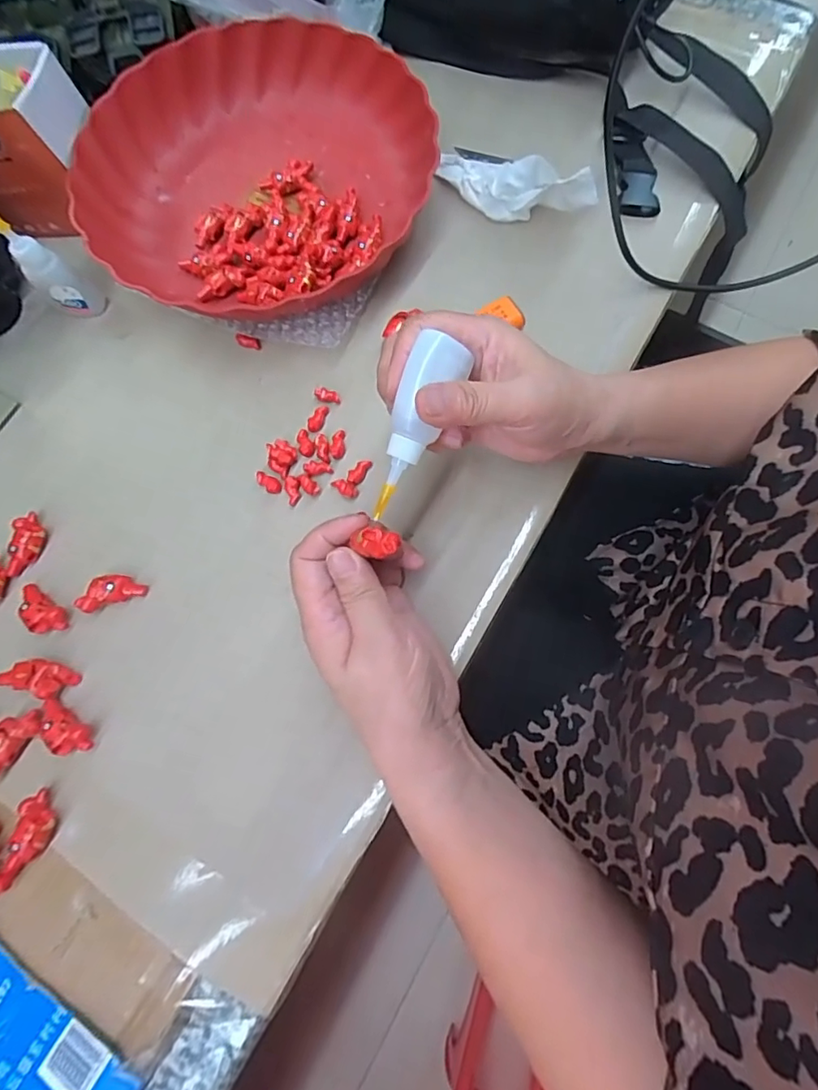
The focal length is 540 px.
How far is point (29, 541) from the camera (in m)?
0.325
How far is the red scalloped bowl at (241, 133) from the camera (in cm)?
39.0
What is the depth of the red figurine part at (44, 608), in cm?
31.6
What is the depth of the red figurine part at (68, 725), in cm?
29.5
